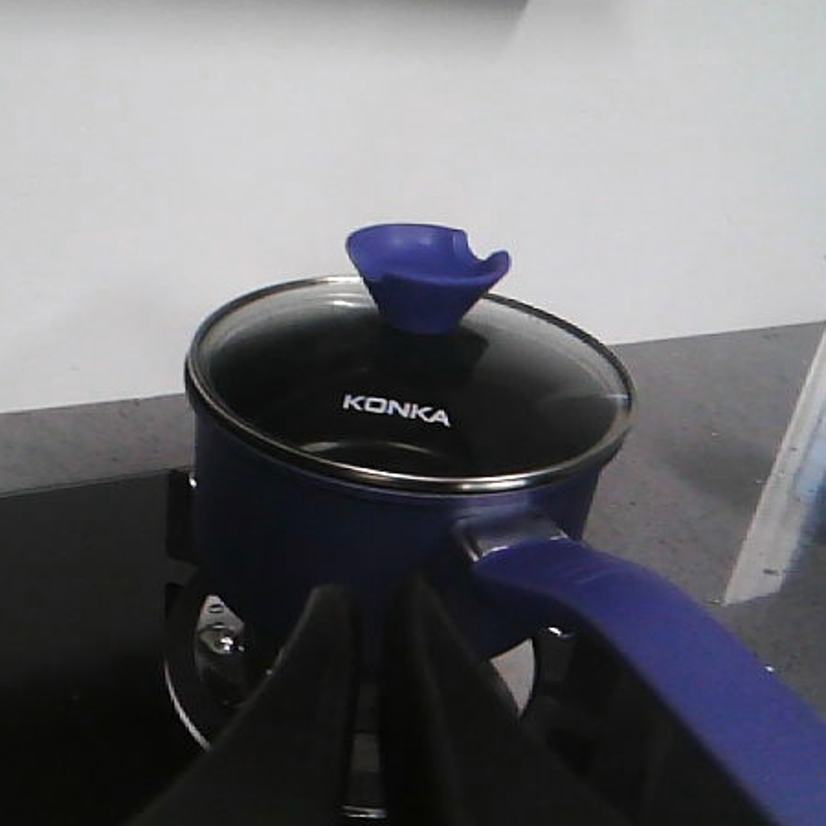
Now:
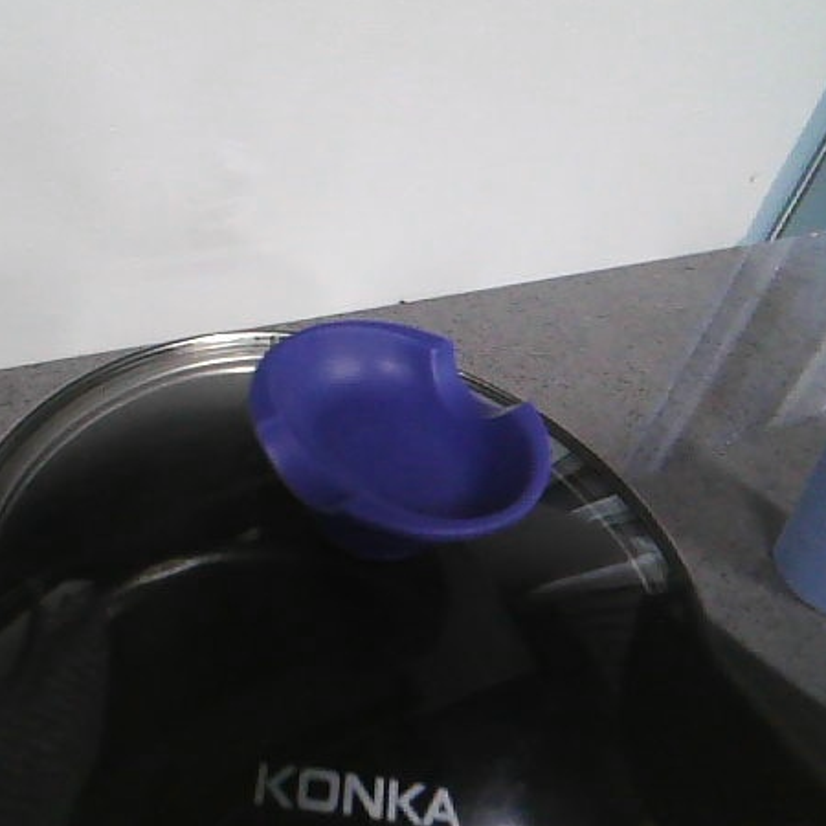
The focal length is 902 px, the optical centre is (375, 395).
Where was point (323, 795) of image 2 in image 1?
[378, 407]
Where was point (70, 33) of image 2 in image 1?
[261, 149]
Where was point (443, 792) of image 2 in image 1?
[441, 410]
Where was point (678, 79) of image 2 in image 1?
[730, 173]
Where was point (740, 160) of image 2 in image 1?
[809, 242]
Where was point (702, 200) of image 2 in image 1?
[779, 278]
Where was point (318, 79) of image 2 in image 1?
[428, 176]
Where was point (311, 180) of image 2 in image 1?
hidden
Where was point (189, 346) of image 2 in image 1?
[324, 283]
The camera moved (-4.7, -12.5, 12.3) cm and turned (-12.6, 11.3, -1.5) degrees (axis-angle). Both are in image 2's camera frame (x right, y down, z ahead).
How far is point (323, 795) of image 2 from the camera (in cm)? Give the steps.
Match in image 1: (378, 407)
Lens distortion: small
With the camera's turn undone = (378, 407) rotated by (12.6, -11.3, 1.5) degrees = (198, 201)
Disparity in y = 201 - 795 = -594 px
Pixels from centre = 201 - 395 = -194 px
Depth = (focal length × move down - pixels from centre × move ahead) / disparity = (902 × (-12.5) - (-194) × 12.3) / (-594) = (-11275 - (-2386.2)) / (-594) = -8888.8 / (-594) = 15.0 cm
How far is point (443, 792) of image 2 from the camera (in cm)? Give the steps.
Match in image 1: (441, 410)
Lens distortion: small
With the camera's turn undone = (441, 410) rotated by (12.6, -11.3, 1.5) degrees = (263, 207)
Disparity in y = 207 - 792 = -585 px
Pixels from centre = 207 - 395 = -188 px
Depth = (focal length × move down - pixels from centre × move ahead) / disparity = (902 × (-12.5) - (-188) × 12.3) / (-585) = (-11275 - (-2312.4)) / (-585) = -8962.6 / (-585) = 15.3 cm
